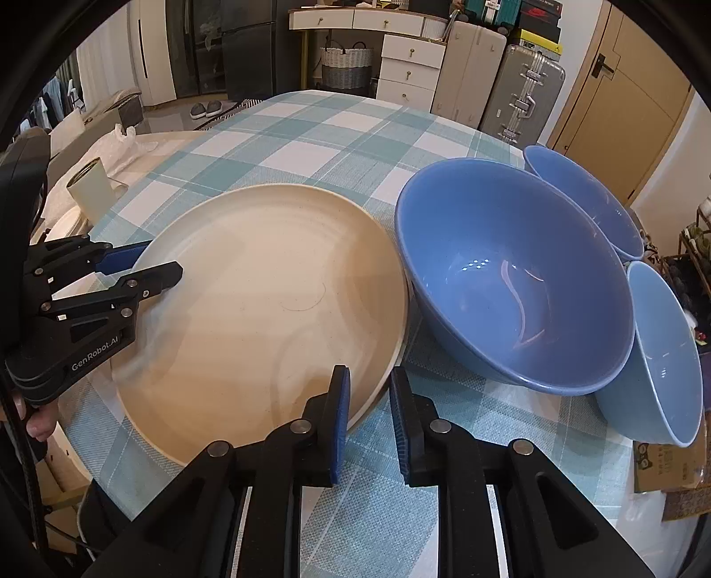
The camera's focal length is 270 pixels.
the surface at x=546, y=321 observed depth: 19.4 cm.
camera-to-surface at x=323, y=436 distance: 7.4 cm.
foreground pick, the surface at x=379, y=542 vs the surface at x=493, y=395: The surface at x=379, y=542.
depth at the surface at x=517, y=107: 111.3 cm.
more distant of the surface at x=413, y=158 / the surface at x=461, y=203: The surface at x=413, y=158.
